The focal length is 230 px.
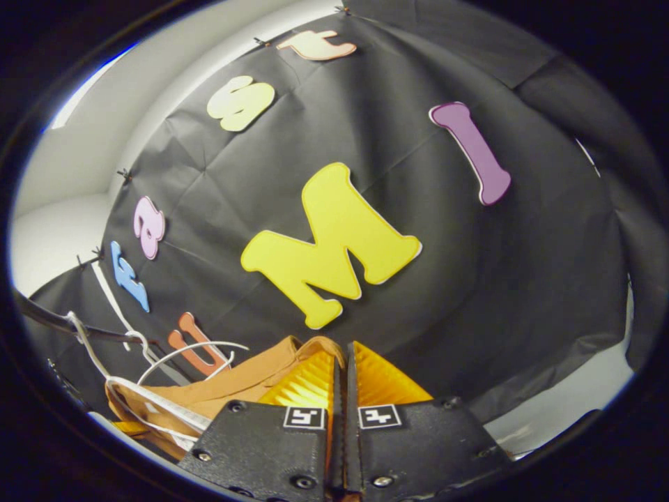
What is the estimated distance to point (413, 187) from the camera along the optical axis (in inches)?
17.46

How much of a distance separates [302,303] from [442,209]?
39.6 cm

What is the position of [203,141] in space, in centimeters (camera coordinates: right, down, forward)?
(-38.9, -36.7, 49.9)

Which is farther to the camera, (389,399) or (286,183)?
(286,183)

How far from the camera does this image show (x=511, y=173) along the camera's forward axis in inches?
16.29

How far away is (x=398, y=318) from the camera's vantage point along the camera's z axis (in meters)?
0.47

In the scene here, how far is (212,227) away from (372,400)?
571 mm

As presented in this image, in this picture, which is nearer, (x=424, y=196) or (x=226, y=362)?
(x=424, y=196)

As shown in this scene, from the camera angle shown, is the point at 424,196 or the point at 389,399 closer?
the point at 389,399

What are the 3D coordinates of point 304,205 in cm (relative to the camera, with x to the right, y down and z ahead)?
(-6.6, -11.2, 47.2)

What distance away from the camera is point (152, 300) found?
1.975ft

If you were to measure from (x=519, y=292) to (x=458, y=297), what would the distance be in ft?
0.74

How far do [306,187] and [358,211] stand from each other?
0.13 metres

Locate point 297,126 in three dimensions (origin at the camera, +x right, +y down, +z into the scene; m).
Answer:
(-0.094, -0.349, 0.468)

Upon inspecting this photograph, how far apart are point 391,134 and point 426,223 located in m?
0.25

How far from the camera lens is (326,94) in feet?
1.48

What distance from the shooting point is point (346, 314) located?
1.598 ft

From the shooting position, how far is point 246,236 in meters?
0.50

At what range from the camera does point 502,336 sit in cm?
47.9

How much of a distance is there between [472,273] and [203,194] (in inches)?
28.31

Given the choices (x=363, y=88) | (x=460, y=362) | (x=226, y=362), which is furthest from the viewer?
(x=226, y=362)

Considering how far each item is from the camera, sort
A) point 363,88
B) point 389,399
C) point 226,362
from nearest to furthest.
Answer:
point 389,399 < point 363,88 < point 226,362

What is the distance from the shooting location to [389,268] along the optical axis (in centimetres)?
45.5
